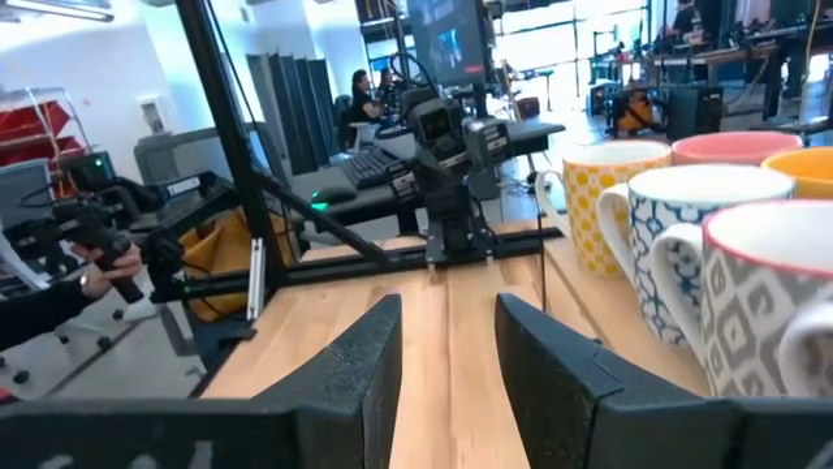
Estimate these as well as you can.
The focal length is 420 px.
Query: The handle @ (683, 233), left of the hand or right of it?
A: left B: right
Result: B
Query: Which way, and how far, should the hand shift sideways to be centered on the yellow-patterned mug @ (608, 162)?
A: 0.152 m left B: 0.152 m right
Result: B
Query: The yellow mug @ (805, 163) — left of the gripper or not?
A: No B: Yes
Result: A
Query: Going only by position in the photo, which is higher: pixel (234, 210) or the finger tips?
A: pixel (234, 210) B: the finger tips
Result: A
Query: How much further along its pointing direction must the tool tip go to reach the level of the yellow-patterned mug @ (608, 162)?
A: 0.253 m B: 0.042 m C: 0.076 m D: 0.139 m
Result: A
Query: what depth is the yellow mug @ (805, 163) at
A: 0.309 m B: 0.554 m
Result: A
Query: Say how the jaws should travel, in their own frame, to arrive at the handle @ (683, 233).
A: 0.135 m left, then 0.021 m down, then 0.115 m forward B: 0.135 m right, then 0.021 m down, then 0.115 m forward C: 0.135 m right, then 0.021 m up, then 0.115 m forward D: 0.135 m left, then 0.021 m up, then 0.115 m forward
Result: B
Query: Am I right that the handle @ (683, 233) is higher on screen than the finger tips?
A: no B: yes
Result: B
